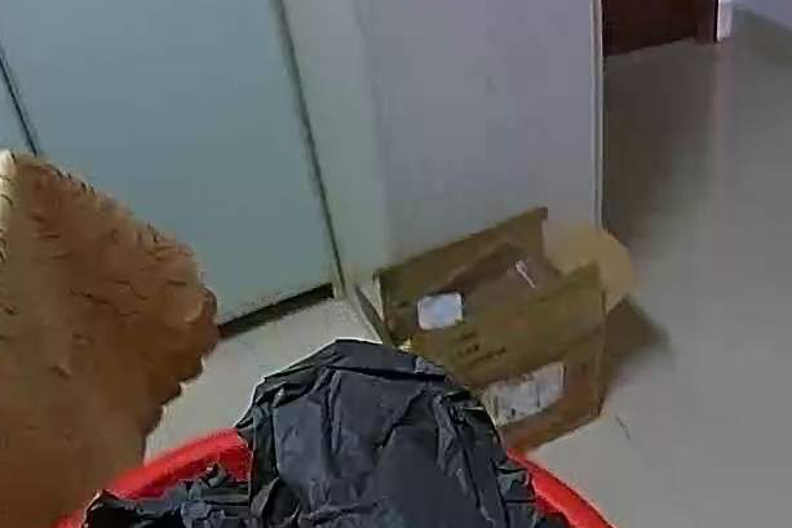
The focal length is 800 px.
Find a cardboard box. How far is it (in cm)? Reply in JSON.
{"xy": [529, 293], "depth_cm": 97.1}
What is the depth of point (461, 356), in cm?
94.5
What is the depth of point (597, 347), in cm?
102.9
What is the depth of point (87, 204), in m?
0.526
